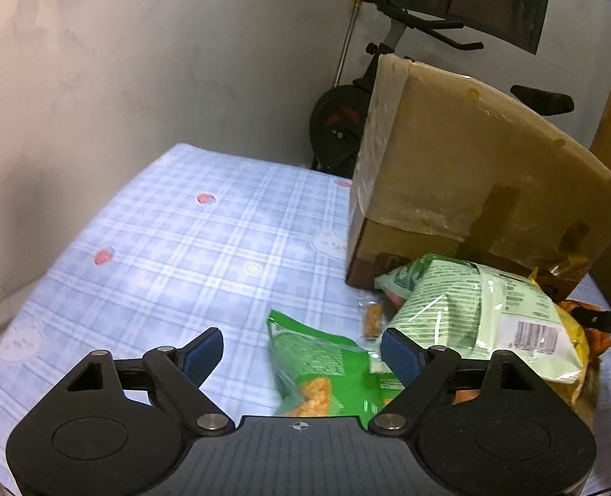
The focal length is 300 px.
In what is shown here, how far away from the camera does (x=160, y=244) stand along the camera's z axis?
1.033 ft

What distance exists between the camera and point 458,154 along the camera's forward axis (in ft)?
0.673

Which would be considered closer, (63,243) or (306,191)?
(306,191)

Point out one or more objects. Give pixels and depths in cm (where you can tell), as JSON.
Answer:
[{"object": "small clear packet", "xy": [372, 316]}, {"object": "dark green bag", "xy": [315, 368]}, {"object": "blue checked cloth", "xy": [179, 245], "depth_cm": 31.9}]

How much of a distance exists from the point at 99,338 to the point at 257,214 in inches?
9.63

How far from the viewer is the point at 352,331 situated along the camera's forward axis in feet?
0.886

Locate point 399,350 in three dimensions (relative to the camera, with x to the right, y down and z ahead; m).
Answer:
(0.038, 0.041, 0.115)

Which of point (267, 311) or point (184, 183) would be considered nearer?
point (267, 311)

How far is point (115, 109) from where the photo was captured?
0.751m

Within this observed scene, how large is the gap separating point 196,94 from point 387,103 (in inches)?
37.80

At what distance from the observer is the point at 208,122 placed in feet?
3.477

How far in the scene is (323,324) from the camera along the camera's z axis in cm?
27.1

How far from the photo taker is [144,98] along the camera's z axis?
0.810 m

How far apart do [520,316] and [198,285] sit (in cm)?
26.8

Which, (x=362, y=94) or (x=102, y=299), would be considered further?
(x=362, y=94)

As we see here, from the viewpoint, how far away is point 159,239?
0.322m

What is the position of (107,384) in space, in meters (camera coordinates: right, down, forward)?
(-0.055, 0.038, 0.065)

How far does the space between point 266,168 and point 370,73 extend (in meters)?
0.894
